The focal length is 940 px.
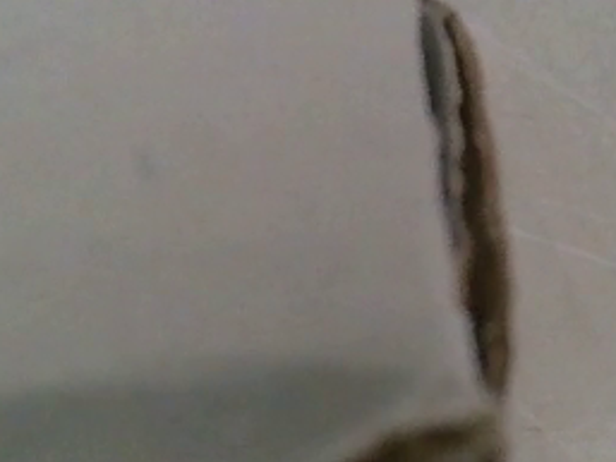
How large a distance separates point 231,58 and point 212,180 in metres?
0.02

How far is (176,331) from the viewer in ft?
0.35

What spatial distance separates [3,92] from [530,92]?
69 mm

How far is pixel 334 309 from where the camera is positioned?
10.6 cm

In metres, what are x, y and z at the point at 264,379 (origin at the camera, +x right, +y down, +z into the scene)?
(-0.005, 0.016, 0.104)

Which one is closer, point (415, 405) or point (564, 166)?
point (415, 405)

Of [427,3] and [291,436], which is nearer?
[291,436]

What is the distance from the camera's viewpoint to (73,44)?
0.12 meters

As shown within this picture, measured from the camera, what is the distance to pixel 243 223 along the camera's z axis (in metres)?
0.11

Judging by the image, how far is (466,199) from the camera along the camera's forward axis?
13.2cm

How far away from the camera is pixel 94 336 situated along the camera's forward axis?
0.11m

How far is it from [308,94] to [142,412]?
0.143 ft

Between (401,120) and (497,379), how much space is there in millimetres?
41

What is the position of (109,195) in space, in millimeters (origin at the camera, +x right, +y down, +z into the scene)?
(-23, -4, 113)

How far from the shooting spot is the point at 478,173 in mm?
132

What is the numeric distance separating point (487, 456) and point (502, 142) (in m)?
0.04

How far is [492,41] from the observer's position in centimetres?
13.1

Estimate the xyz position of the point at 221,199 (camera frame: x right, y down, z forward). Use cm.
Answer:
(-1.0, -0.4, 11.2)

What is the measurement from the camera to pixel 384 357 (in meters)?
0.11

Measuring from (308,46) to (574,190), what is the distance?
0.140 feet

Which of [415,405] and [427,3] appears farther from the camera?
[427,3]
